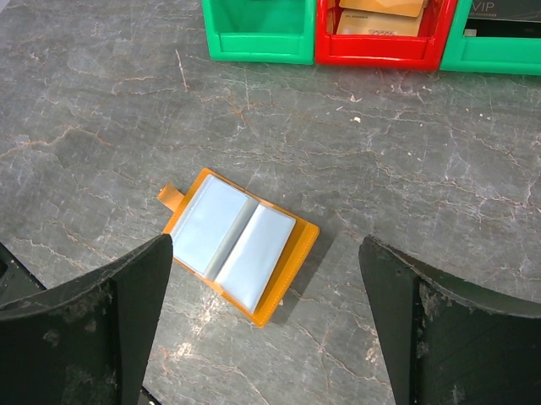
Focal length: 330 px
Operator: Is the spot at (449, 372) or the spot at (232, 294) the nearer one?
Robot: The spot at (449, 372)
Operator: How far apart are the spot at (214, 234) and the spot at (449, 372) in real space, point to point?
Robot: About 27.8 cm
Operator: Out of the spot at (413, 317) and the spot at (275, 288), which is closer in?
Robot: The spot at (413, 317)
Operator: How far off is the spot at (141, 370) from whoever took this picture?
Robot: About 11.4 cm
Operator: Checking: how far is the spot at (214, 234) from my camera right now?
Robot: About 33.8 cm
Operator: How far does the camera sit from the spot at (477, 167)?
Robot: About 31.0 cm
